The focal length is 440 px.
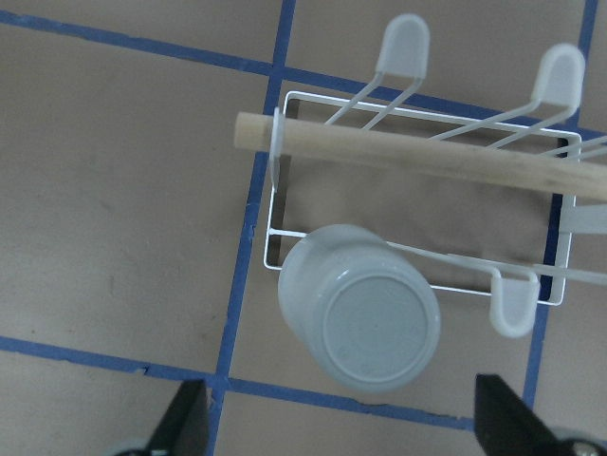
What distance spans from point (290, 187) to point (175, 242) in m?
0.095

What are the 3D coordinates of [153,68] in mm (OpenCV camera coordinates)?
(-114, -119, 330)

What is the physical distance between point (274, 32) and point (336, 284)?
235 millimetres

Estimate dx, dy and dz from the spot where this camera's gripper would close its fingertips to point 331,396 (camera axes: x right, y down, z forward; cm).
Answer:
(0.8, 7.0, 17.6)

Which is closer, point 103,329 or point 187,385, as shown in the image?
point 187,385

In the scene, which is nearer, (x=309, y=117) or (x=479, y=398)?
(x=479, y=398)

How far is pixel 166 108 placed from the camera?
0.331 meters

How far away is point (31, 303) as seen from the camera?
0.326 m

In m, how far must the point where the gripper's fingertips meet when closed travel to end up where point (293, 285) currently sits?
0.067

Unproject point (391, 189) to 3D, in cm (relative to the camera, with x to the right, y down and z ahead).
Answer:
(6.5, -2.9, 33.7)

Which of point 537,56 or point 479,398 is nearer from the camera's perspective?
point 479,398

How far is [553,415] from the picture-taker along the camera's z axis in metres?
0.343

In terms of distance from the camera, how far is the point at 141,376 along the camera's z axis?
330 mm

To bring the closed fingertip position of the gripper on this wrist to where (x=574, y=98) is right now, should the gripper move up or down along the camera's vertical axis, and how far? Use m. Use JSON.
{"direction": "up", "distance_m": 0.113}

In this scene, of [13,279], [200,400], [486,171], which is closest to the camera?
[200,400]

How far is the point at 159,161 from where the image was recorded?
0.330 metres

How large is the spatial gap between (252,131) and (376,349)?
0.324 ft

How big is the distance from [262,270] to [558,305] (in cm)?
23.1

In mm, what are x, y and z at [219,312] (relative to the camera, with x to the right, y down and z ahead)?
(-65, 63, 332)

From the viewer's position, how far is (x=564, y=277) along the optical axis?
342 millimetres

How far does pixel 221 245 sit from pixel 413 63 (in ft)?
0.664

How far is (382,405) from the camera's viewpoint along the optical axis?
337mm

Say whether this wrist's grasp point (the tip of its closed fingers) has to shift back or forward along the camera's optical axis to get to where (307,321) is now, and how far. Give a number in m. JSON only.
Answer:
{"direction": "forward", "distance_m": 0.024}

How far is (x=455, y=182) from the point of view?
0.340 m

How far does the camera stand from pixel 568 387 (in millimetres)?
344

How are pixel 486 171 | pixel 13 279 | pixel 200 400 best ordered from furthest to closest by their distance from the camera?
pixel 13 279
pixel 486 171
pixel 200 400

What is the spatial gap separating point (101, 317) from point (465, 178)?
0.279 metres
